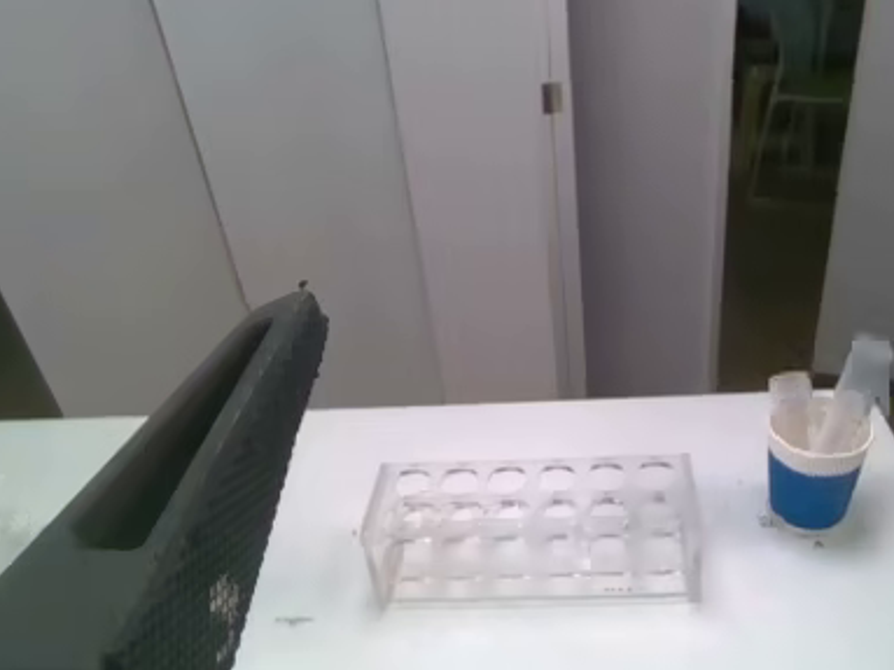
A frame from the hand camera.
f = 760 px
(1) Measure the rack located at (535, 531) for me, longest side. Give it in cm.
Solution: 23.2 cm.
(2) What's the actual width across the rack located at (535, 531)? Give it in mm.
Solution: 103 mm.
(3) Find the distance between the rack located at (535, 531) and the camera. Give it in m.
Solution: 0.537 m.
